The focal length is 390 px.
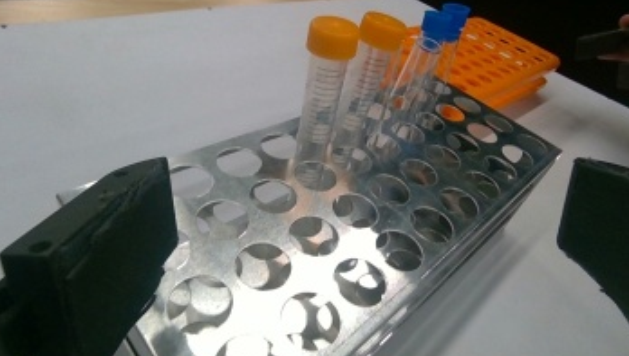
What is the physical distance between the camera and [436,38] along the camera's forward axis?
0.736 ft

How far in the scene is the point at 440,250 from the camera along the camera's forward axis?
0.155 m

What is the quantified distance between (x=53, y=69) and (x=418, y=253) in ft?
1.018

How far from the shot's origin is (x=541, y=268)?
26.2 cm

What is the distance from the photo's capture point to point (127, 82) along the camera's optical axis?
1.034ft

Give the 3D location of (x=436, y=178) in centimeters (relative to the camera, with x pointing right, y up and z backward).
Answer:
(5.9, 0.0, -18.7)

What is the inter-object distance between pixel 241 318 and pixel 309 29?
11.1 cm

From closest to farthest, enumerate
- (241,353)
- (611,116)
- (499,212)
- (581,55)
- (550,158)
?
1. (241,353)
2. (499,212)
3. (550,158)
4. (581,55)
5. (611,116)

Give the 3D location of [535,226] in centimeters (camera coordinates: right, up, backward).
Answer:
(16.8, -3.7, -29.2)

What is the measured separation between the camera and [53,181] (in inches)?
8.94

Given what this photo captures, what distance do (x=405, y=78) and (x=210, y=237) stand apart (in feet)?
0.522

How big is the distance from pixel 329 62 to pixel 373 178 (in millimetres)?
55

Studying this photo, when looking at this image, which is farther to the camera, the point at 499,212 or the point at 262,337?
the point at 499,212

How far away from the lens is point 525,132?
242mm

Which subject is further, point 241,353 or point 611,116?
point 611,116

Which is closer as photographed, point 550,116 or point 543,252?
point 543,252

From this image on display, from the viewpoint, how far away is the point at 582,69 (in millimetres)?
1018

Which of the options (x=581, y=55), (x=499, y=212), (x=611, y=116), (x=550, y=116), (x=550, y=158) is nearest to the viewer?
(x=499, y=212)

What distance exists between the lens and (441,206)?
172mm

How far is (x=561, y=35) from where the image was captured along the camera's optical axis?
3.392ft

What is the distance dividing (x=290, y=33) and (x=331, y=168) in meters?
0.327

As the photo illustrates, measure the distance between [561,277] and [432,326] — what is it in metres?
0.113

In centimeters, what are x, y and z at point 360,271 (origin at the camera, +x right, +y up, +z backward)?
(1.6, -3.3, -13.9)
